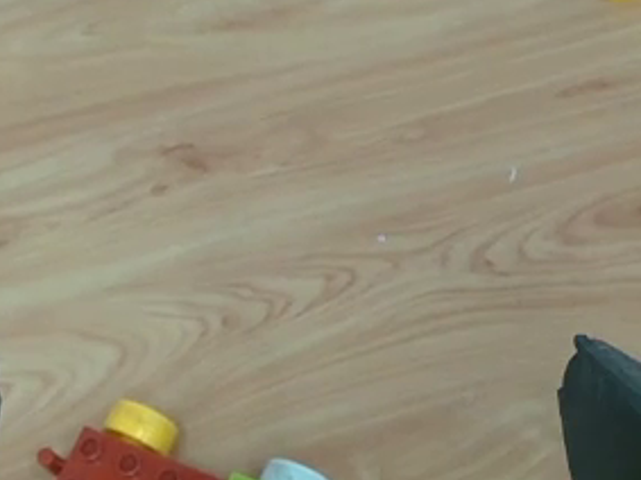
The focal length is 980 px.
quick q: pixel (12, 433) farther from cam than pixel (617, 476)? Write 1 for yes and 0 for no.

1

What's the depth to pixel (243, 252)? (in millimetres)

422 mm

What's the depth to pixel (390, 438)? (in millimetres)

376 mm

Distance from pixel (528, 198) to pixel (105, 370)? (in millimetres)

192 mm

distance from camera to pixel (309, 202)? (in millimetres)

431 mm

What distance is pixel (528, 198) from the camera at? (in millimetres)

423 mm

